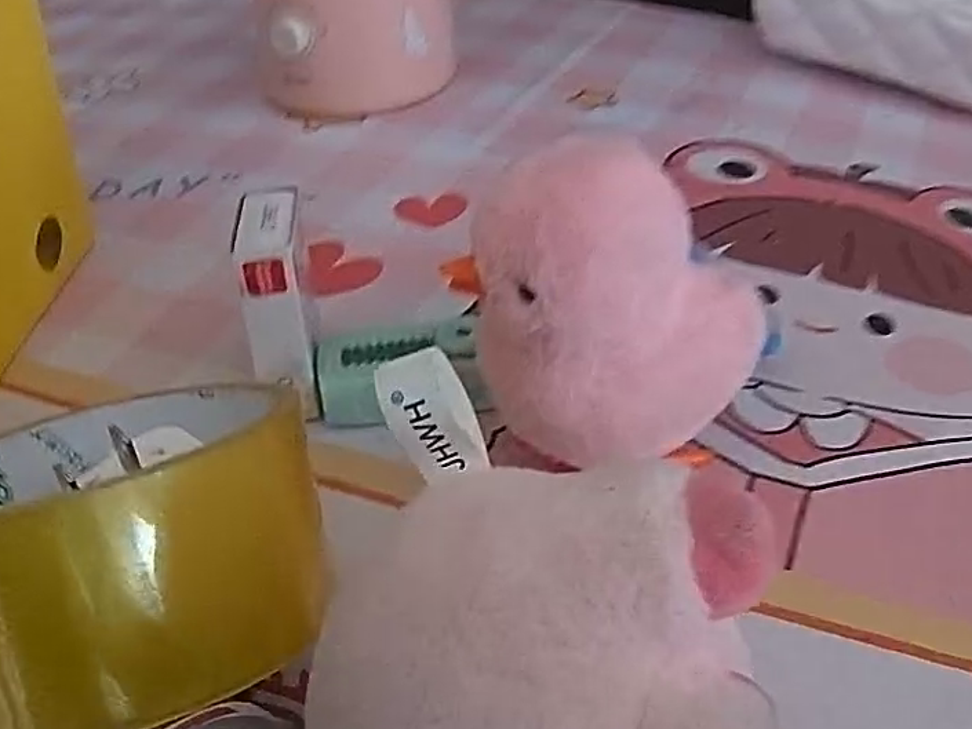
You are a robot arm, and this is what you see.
<question>the pink duck plush, width
(in centimetres) Round it.</question>
<answer>roughly 5 cm</answer>
<question>How far does the small white carton lie from the point of view of this shot, in centimetres? Round it.</question>
<answer>Close to 23 cm.</answer>
<question>Which is closer to where the photo was taken from, the pale pink plush toy or the tape roll?</question>
<answer>The pale pink plush toy is nearer the lens.</answer>
